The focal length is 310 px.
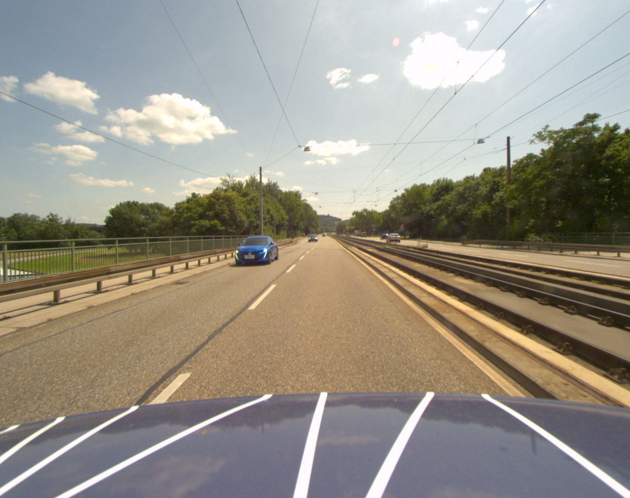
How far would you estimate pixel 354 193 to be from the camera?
43055 mm

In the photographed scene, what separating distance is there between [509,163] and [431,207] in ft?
124

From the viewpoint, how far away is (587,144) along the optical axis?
1000 inches

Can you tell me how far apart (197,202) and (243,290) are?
38.3 meters

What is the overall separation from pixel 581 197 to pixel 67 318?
35.0 metres

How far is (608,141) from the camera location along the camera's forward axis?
24505 millimetres

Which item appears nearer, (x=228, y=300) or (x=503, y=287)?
(x=228, y=300)

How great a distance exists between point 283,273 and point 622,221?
29.0m

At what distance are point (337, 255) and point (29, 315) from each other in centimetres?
1820

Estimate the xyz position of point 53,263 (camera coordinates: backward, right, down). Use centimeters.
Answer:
(-1112, -897, 48)

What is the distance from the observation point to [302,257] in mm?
21120

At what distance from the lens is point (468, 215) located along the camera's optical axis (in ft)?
151

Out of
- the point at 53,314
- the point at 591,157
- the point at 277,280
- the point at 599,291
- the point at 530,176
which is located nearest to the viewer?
the point at 53,314

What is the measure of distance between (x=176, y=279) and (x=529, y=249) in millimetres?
26380

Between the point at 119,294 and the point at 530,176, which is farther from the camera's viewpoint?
the point at 530,176

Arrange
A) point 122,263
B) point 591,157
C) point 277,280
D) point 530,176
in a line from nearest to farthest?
point 277,280 → point 122,263 → point 591,157 → point 530,176

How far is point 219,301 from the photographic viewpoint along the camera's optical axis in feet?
26.7

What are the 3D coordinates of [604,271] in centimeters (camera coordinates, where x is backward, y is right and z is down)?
(-1255, 1183, 91)

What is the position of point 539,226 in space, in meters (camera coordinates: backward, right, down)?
(-32.47, 23.75, -2.45)

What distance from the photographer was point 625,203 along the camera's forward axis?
2323 cm

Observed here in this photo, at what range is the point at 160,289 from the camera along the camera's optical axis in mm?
10037

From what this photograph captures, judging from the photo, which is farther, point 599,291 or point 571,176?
point 571,176

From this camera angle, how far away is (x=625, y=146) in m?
23.6
